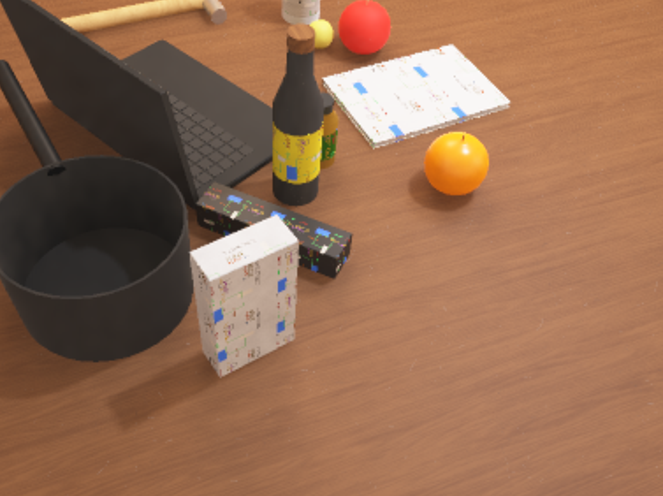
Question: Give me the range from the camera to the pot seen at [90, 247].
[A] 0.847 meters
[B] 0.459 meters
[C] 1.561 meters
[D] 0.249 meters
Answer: A

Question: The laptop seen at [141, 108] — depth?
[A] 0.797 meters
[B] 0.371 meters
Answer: A

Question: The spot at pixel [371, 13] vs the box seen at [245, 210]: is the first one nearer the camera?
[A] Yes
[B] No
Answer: B

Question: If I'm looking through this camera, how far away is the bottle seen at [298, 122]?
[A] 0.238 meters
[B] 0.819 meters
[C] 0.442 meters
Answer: B

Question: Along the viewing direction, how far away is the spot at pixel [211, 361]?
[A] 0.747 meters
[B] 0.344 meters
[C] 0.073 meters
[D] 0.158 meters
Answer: A

